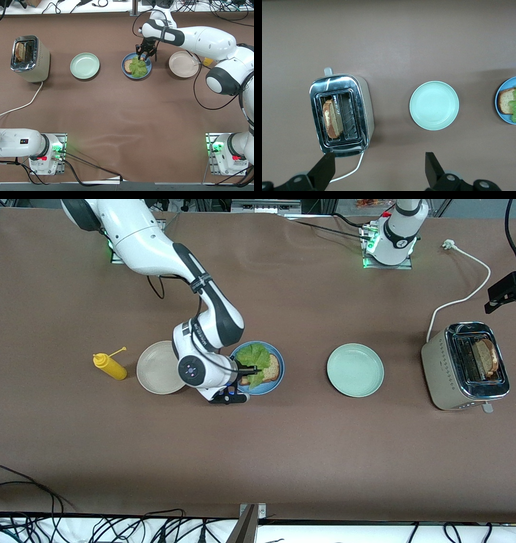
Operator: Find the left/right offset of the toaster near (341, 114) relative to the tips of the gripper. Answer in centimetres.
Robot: 13.7 to the left
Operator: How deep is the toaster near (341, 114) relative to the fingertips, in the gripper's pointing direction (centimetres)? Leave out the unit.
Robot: 29.3
